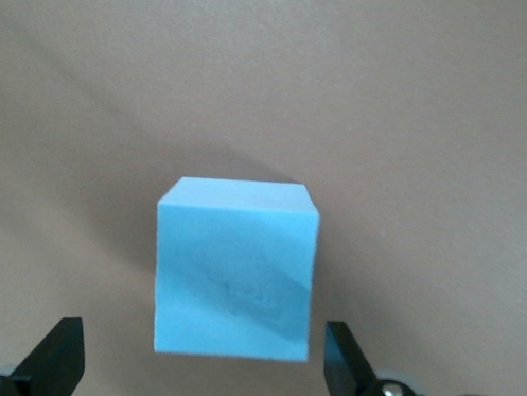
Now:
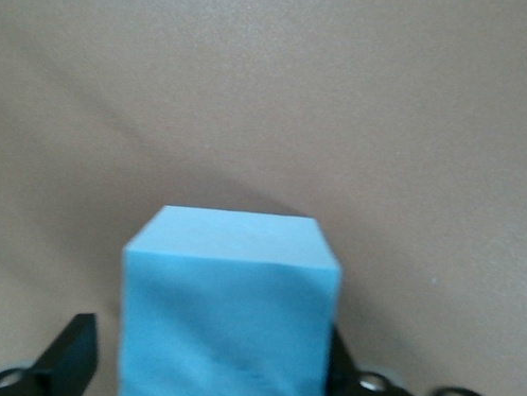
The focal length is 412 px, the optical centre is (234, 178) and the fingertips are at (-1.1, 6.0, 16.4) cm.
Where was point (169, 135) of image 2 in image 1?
[163, 117]
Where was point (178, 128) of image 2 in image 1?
[170, 111]
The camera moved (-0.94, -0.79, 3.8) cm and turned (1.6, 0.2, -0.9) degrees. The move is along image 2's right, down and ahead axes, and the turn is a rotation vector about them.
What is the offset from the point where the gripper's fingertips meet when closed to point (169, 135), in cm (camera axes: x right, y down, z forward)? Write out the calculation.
Match in image 1: (163, 117)
Lens distortion: small
Corrected for the turn = (163, 117) rotated by (-1.6, -0.2, 0.9) degrees = (163, 128)
Parallax in y = 128 - 135 = -7 px, too small to triangulate
Depth by eye: about 16.7 cm
Right of the camera = (x - centre x) * depth / focal length = (169 - 234) * 16.7 / 412 = -2.6 cm
Down from the camera = (y - centre y) * depth / focal length = (135 - 178) * 16.7 / 412 = -1.7 cm
From the fingertips = (right, down, depth) - fingertips = (-2.6, -1.7, 16.7) - (-1.1, 6.0, 16.4) = (-1.5, -7.7, 0.3) cm
Between the fingers? no
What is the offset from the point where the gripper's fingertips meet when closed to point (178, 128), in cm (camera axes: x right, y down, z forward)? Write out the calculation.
Match in image 1: (170, 111)
Lens distortion: small
Corrected for the turn = (170, 111) rotated by (-1.6, -0.2, 0.9) degrees = (170, 122)
Parallax in x = 170 - 178 = -8 px, too small to triangulate
Depth by eye: about 16.6 cm
Right of the camera = (x - centre x) * depth / focal length = (178 - 234) * 16.6 / 412 = -2.3 cm
Down from the camera = (y - centre y) * depth / focal length = (128 - 178) * 16.6 / 412 = -2.0 cm
From the fingertips = (right, down, depth) - fingertips = (-2.3, -2.0, 16.6) - (-1.1, 6.0, 16.4) = (-1.2, -8.0, 0.2) cm
Between the fingers? no
